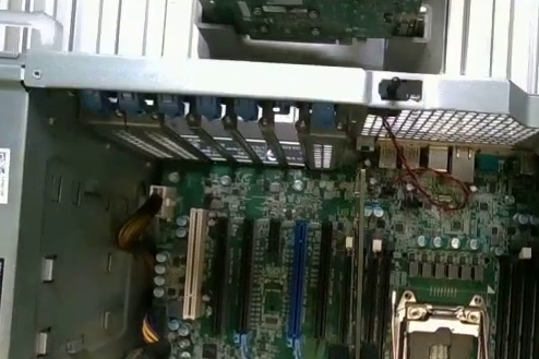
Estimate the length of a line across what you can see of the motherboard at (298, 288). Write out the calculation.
Actual span ≈ 27.4 cm
Opposite edges: (152, 294), (499, 282)
Span in pixels = √((499 - 152)² + (294 - 282)²) = 347 px
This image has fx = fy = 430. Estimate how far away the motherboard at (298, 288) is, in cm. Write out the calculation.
Distance from the camera = focal length × actual span / span in pixels = 430 × 27.4 / 347 = 34.0 cm
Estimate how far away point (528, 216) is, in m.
0.337
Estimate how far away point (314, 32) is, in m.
0.329
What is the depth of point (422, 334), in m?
0.339
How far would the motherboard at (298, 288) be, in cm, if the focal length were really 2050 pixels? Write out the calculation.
Distance from the camera = focal length × actual span / span in pixels = 2050 × 27.4 / 347 = 161.9 cm
